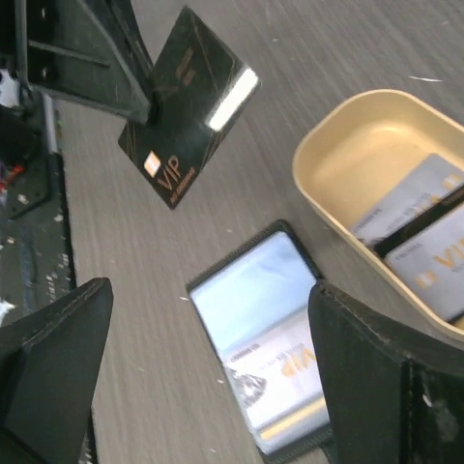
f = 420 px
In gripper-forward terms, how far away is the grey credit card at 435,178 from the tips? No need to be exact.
14 cm

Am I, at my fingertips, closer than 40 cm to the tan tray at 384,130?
Yep

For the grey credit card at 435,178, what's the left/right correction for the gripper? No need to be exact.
Right by 16 cm

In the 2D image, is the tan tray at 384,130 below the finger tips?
Nope

